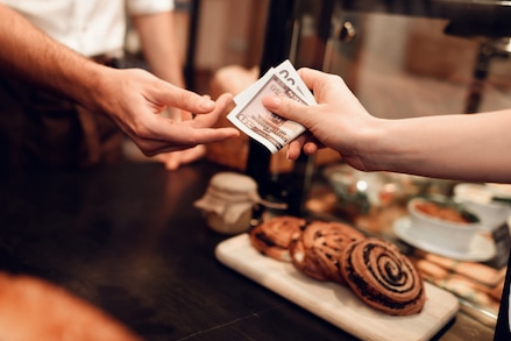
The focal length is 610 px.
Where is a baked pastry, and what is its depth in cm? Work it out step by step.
Location: (383, 277)
Edge pixels: (347, 247), (423, 307)
Span in the image = sqrt((423 - 347)**2 + (307 - 247)**2) = 97 px
Real span ~ 10.7 cm
Distance from the camera = focal length * real span / span in the image = 610 * 10.7 / 97 = 67.3 cm
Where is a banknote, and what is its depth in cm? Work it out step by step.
Location: (263, 116)
Edge pixels: (253, 139), (293, 68)
Span in the image = sqrt((293 - 253)**2 + (139 - 68)**2) = 81 px
Real span ~ 8.5 cm
Distance from the camera = focal length * real span / span in the image = 610 * 8.5 / 81 = 64.0 cm
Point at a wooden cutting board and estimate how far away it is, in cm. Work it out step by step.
Location: (341, 300)
Edge pixels: (215, 254), (434, 333)
Span in the image = sqrt((434 - 215)**2 + (333 - 254)**2) = 233 px
Real span ~ 25.8 cm
Distance from the camera = focal length * real span / span in the image = 610 * 25.8 / 233 = 67.5 cm
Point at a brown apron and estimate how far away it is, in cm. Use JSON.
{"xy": [9, 128], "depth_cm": 105.6}
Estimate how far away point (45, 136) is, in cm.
106.3
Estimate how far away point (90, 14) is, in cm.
107.4
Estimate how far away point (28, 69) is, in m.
0.787
